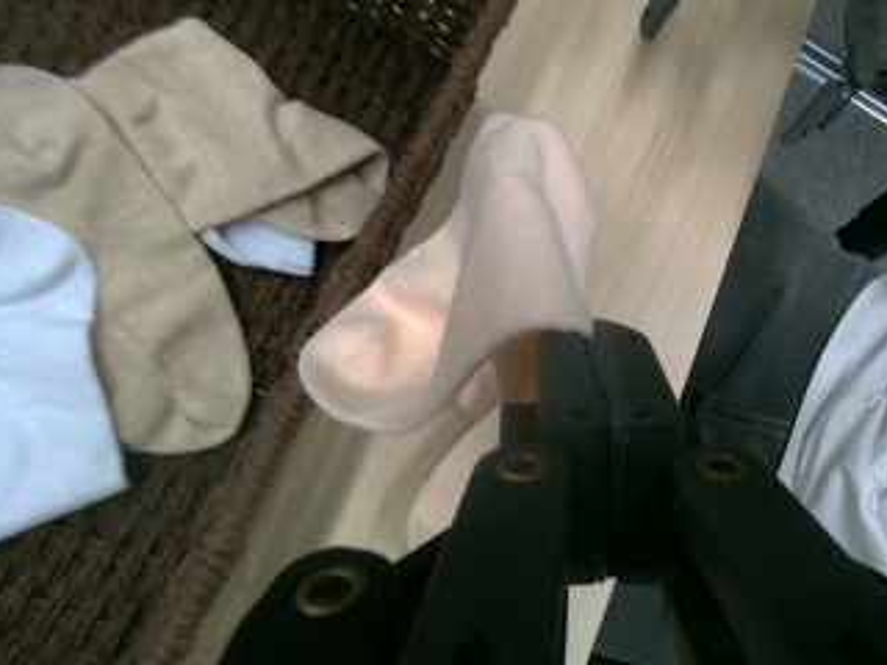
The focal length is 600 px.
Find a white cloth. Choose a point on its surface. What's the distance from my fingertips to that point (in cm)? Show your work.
Where the fingertips would meet: at (580, 372), depth ≈ 11.4 cm
White cloth: at (12, 375), depth ≈ 22.8 cm
Forward = object depth - fingertip depth = 22.8 - 11.4 = 11.4 cm
Right of the fingertips ≈ -20.7 cm
Down from the fingertips ≈ 0.9 cm
Straight-line distance = √(forward² + right² + down²) = √(11.4² + (-20.7)² + 0.9²) = 23.6 cm
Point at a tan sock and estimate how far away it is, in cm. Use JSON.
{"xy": [151, 209], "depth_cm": 24.6}
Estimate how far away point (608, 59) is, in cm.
34.8
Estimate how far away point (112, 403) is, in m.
0.236
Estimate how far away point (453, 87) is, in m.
0.192
